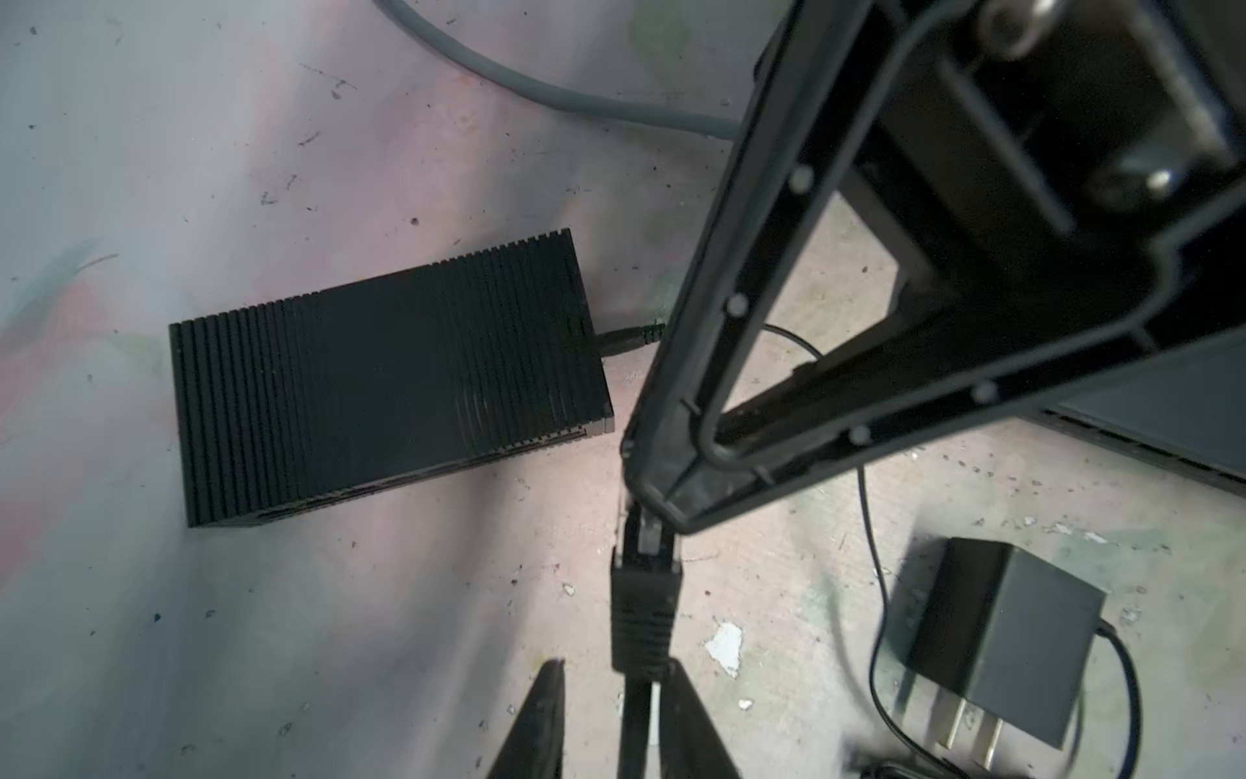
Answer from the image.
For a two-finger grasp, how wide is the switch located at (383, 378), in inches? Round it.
3 in
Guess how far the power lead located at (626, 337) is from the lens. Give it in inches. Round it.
6 in
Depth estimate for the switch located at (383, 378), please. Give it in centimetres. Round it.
15 cm
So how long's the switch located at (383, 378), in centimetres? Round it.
14 cm
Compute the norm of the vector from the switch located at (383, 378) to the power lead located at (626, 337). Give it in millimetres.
85 mm
